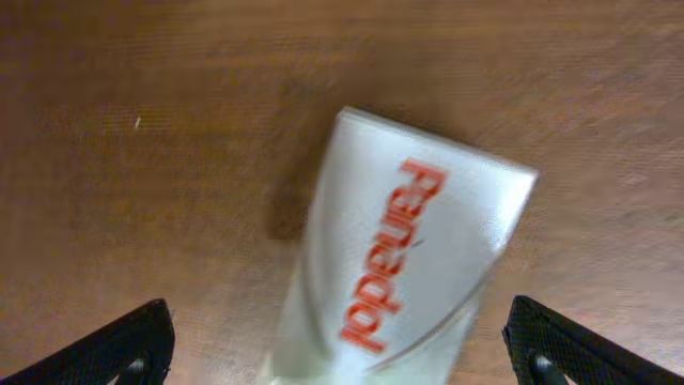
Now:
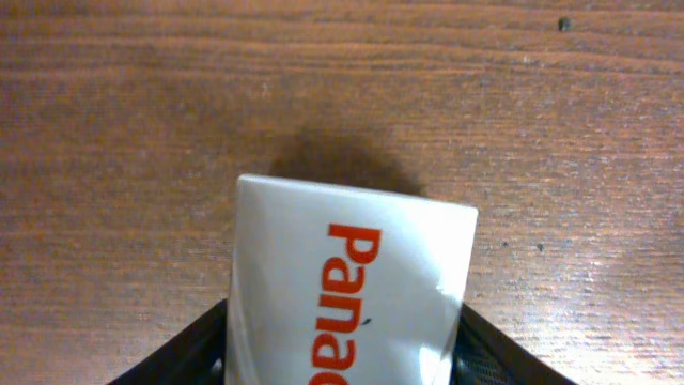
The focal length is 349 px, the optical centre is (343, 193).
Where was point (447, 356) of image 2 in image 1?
moved
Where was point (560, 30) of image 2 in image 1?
out of view
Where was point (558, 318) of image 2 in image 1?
out of view
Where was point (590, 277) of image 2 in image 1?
out of view
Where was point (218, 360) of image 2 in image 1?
on the gripper
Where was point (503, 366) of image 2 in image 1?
on the gripper
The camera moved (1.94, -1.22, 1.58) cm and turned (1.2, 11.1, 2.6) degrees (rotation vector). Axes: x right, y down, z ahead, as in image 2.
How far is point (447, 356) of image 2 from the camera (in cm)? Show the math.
In image 1: it moved, so can't triangulate
Depth ≈ 7.5 cm
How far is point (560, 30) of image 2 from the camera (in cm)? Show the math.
In image 1: out of view, so can't triangulate
Depth ≈ 10.1 cm
